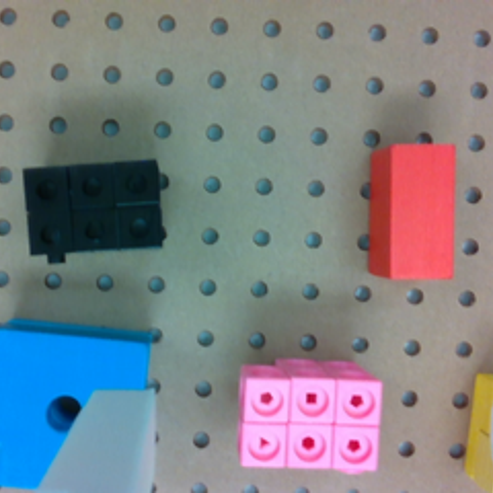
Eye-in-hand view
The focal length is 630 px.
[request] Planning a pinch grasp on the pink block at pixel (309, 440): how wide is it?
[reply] 1.9 centimeters wide.
